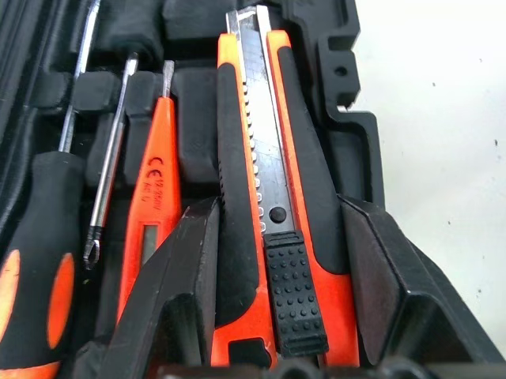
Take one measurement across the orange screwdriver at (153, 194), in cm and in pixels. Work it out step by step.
Actual size: about 1.5 cm
Endpoints: (134, 190), (180, 201)
Size in pixels = sqrt((180 - 134)^2 + (201 - 190)^2) = 47 px
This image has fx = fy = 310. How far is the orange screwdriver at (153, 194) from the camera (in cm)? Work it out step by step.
Depth = focal length * actual size / size in pixels = 310 * 1.5 / 47 = 9.9 cm
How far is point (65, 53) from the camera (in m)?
0.122
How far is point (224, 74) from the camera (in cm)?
11.3
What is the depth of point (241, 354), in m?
0.083
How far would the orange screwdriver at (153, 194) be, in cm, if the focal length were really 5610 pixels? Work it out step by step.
Depth = focal length * actual size / size in pixels = 5610 * 1.5 / 47 = 179.0 cm
